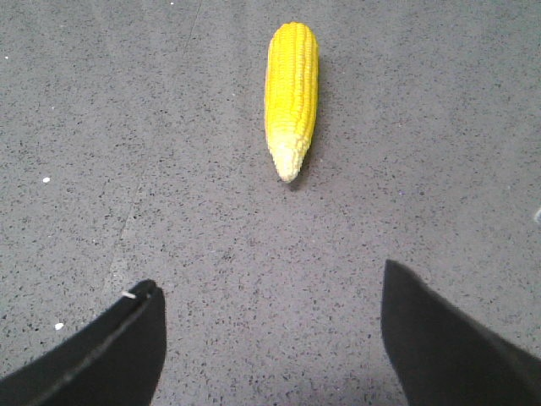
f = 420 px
Along the gripper's pointing direction, how far is the fingertip plane from the corn at (292, 68)?
A) 29.1 cm
B) 55.0 cm
A
left shift needed to align gripper with the corn at (292, 68)?
A) No
B) Yes
A
